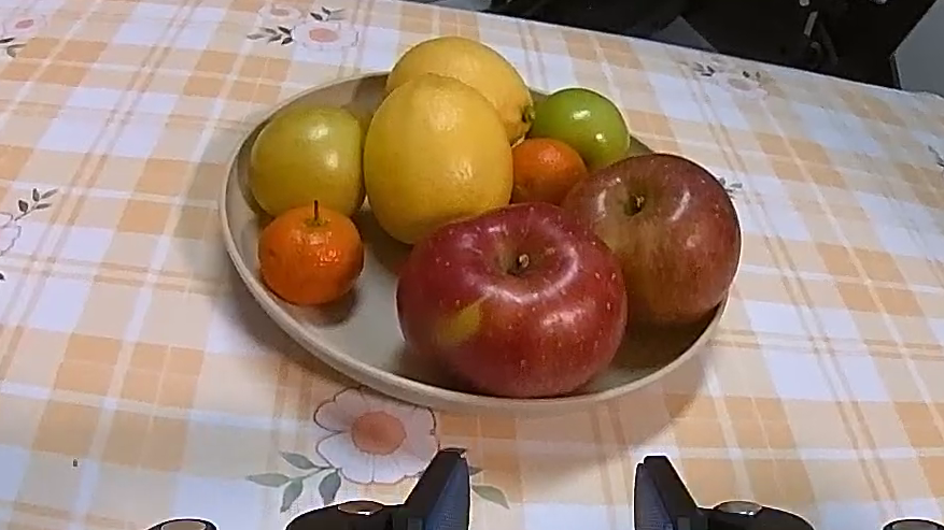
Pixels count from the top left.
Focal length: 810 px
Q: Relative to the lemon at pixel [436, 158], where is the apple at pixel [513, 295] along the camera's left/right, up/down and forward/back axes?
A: Right by 1.1 inches, down by 1.8 inches, back by 2.0 inches.
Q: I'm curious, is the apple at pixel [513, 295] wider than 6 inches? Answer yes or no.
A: No.
